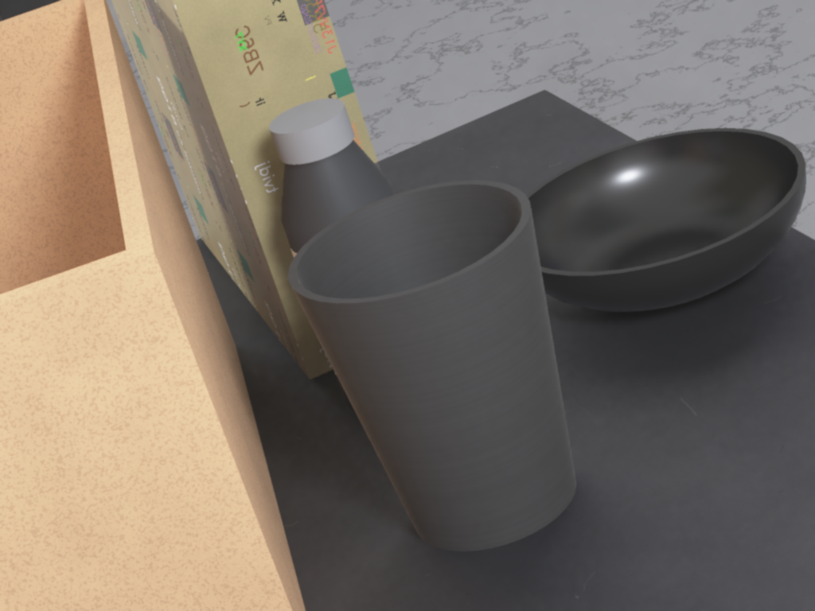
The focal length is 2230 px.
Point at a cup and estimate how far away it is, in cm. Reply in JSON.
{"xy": [446, 356], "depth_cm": 72.5}
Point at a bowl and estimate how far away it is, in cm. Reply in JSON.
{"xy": [665, 217], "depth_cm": 94.5}
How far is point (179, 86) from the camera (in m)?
0.94
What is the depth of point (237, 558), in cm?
67.6
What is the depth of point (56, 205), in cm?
93.0
